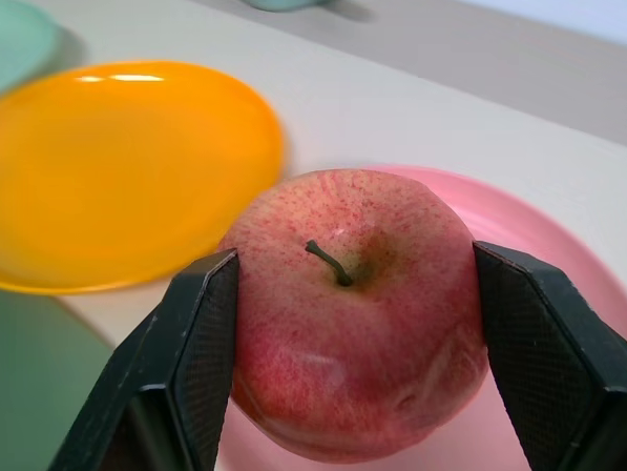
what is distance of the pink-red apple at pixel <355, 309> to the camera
0.09 metres
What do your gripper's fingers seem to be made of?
They seem to be made of black plastic or rubber.
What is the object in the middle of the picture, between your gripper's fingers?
It is a pinkish-red apple with a short stem.
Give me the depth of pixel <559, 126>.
0.32 metres
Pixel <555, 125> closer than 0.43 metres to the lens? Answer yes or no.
Yes
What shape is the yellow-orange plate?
The yellow-orange plate is round.
